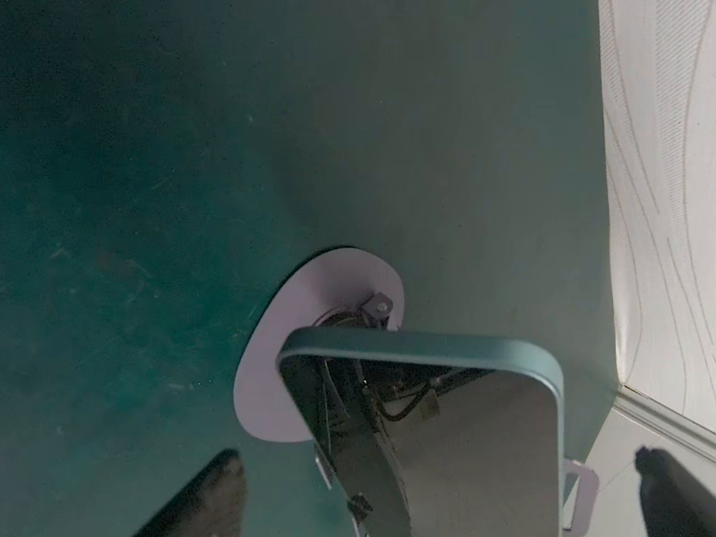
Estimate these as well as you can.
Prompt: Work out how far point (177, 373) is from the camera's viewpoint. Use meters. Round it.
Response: ~0.17 m.

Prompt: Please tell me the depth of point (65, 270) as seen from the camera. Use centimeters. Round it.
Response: ~14 cm.

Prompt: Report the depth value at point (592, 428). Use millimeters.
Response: ~602 mm.

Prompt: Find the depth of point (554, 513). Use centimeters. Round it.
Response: ~14 cm.

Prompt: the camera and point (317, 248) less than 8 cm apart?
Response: No.

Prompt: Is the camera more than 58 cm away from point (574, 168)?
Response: No.

